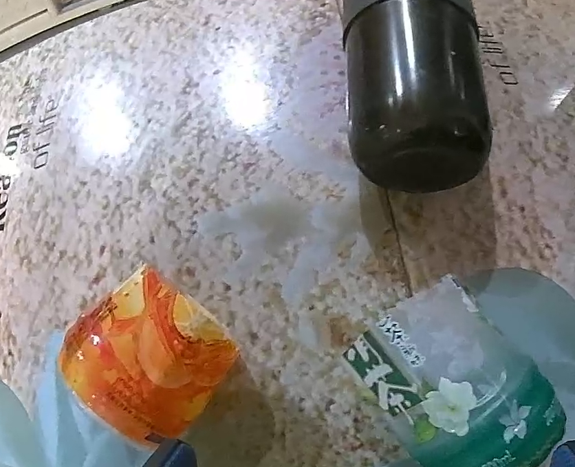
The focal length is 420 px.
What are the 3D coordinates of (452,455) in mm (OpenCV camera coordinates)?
(56, 76, 123)

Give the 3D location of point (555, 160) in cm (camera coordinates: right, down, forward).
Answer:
(16.3, -5.4, 22.5)

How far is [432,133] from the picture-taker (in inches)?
6.62

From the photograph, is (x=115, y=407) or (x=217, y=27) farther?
(x=217, y=27)

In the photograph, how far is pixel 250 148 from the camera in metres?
0.24

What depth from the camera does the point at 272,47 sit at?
270mm

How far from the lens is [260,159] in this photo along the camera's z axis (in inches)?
9.28

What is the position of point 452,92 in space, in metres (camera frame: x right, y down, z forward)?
(0.069, -0.065, 0.170)

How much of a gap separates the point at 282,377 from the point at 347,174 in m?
0.11

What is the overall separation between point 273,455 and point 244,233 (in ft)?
0.36

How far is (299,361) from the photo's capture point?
19.4cm

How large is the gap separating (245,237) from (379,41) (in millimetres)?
118

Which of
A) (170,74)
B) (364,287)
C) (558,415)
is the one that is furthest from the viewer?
(170,74)

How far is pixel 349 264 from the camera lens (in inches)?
8.24

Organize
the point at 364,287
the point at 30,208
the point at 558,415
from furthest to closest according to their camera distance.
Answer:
the point at 30,208 → the point at 364,287 → the point at 558,415

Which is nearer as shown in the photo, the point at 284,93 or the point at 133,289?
the point at 133,289

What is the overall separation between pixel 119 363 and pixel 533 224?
0.22m

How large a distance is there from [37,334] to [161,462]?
16.5cm

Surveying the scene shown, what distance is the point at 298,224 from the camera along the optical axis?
219 millimetres

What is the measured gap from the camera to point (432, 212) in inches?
8.52

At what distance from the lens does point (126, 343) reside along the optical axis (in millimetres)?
141

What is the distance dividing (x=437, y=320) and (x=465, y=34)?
0.477 feet

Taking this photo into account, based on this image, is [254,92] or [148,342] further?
[254,92]
